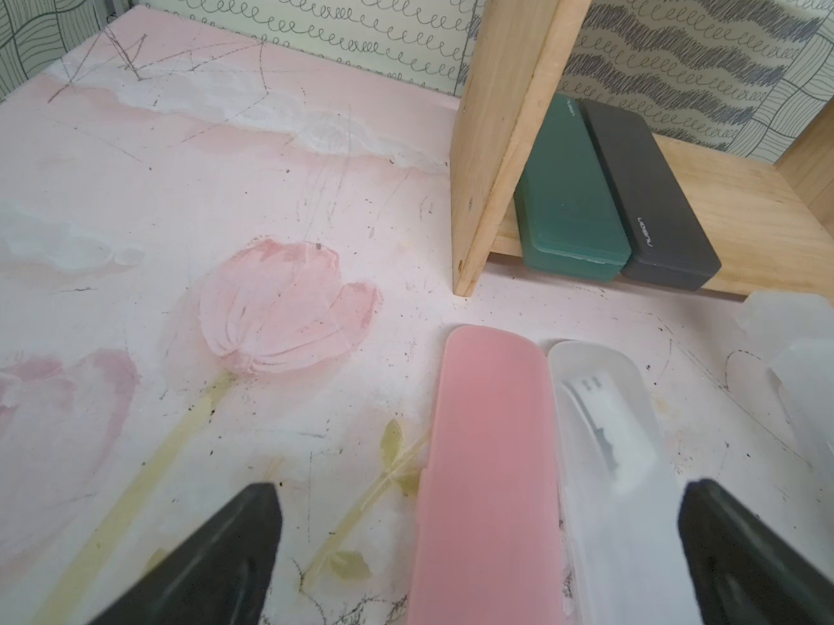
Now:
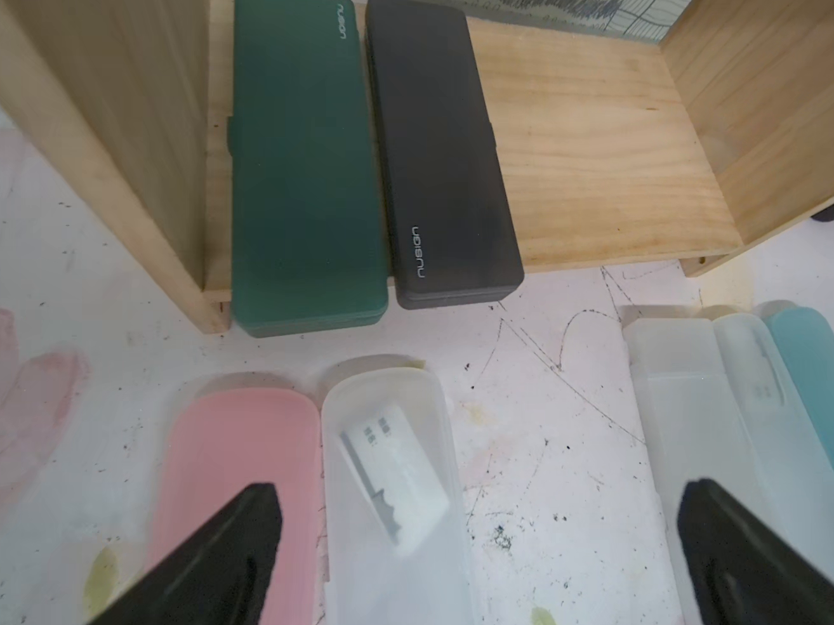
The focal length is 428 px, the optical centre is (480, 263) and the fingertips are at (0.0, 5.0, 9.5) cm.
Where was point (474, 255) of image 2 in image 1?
[683, 244]
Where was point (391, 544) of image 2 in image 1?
[611, 479]
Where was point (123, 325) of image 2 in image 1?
[403, 277]
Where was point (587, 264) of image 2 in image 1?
[754, 288]
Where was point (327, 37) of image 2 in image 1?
[563, 112]
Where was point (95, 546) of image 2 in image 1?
[387, 416]
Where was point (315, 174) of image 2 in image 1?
[572, 176]
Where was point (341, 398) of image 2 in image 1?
[561, 355]
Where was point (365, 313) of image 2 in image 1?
[616, 259]
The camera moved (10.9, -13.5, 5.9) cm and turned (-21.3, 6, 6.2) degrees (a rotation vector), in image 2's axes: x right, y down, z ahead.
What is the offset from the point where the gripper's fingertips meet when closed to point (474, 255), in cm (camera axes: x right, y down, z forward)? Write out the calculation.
Same point in image 1: (683, 244)
Lens distortion: small
With the camera's turn undone = (683, 244) rotated by (21.3, -6, -6.2) degrees = (635, 57)
Parallax in y = 57 - 255 = -198 px
Pixels from centre = 57 - 263 = -206 px
Depth = (focal length * move down - pixels from centre * move ahead) / parallax = (428 * (-13.5) - (-206) * 5.9) / (-198) = (-5778 - (-1215.4)) / (-198) = -4562.6 / (-198) = 23.0 cm
Right of the camera = (x - centre x) * depth / focal length = (474 - 480) * 23.0 / 428 = -0.3 cm
Down from the camera = (y - centre y) * depth / focal length = (255 - 263) * 23.0 / 428 = -0.4 cm
From the fingertips = (right, down, depth) - fingertips = (-0.3, -0.4, 23.0) - (0.0, 5.0, 9.5) = (-0.3, -5.4, 13.5) cm
Between the fingers? no
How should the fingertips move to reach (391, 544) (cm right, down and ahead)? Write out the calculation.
Same point in image 1: (611, 479)
Lens distortion: small
With the camera's turn undone = (611, 479) rotated by (21.3, -6, -6.2) degrees = (564, 290)
Parallax in y = 290 - 544 = -254 px
Pixels from centre = 290 - 263 = 27 px
Depth = (focal length * move down - pixels from centre * move ahead) / parallax = (428 * (-13.5) - 27 * 5.9) / (-254) = (-5778 - 159.3) / (-254) = -5937.3 / (-254) = 23.4 cm
Right of the camera ≈ -4.8 cm
Down from the camera ≈ 14.4 cm
From the fingertips = (right, down, depth) - fingertips = (-4.8, 14.4, 23.4) - (0.0, 5.0, 9.5) = (-4.8, 9.4, 13.9) cm
Between the fingers? no
